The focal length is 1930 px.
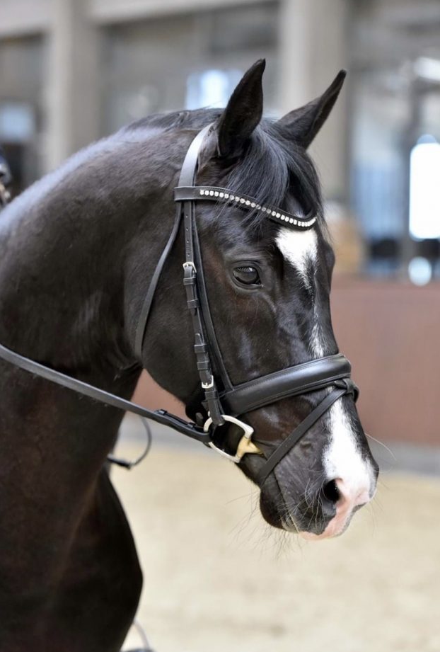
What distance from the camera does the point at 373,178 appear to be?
20724 mm

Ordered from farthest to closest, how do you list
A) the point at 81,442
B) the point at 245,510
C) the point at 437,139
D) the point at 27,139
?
1. the point at 27,139
2. the point at 437,139
3. the point at 245,510
4. the point at 81,442

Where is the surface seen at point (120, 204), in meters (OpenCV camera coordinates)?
(-0.18, -0.22, 3.50)

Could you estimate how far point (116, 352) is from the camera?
365cm

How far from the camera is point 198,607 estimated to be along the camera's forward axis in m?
8.42

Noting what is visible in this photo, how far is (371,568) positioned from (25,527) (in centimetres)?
604

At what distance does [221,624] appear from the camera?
26.4ft

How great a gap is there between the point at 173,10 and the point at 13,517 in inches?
752

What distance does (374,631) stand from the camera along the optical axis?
7916mm

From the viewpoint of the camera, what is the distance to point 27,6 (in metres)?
24.0

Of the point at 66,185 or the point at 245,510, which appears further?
the point at 245,510

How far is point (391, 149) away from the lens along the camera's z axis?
809 inches

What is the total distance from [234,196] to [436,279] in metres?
16.6

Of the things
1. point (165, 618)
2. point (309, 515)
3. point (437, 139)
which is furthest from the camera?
point (437, 139)

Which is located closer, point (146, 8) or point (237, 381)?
point (237, 381)

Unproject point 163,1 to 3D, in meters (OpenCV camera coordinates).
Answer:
(-0.65, -3.73, 22.25)

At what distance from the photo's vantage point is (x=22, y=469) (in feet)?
12.1

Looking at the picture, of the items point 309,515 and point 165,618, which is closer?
point 309,515

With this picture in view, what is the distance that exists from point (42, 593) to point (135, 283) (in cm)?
68

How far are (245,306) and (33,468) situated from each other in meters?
0.68

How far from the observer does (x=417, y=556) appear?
9971 mm

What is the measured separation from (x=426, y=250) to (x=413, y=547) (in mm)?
10139

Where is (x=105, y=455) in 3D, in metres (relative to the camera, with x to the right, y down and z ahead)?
(-0.22, 0.25, 3.78)
